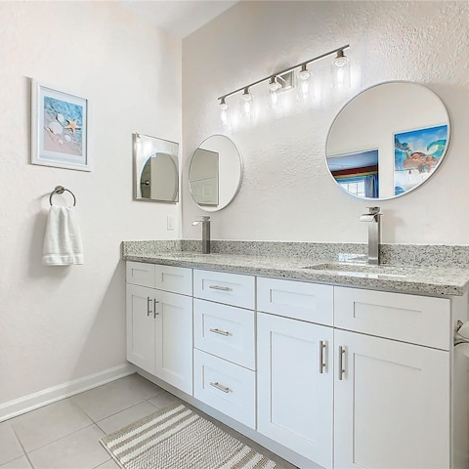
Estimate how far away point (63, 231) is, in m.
1.886
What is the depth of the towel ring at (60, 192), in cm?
192.8
